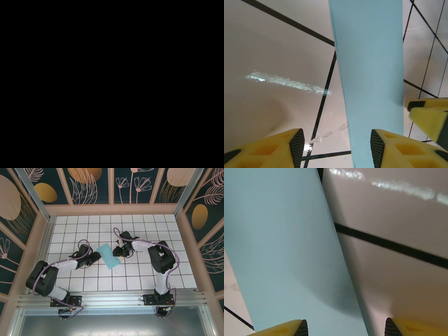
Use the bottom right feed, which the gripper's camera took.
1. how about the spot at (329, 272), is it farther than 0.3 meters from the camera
Nope.
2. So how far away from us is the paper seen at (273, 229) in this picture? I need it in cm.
About 12.2 centimeters.
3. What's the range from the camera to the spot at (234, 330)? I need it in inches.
About 7.2 inches.
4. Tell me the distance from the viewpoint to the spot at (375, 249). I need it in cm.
About 9.1 centimeters.
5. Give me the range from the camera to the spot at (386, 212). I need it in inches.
About 3.3 inches.
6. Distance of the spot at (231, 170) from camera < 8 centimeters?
Nope.
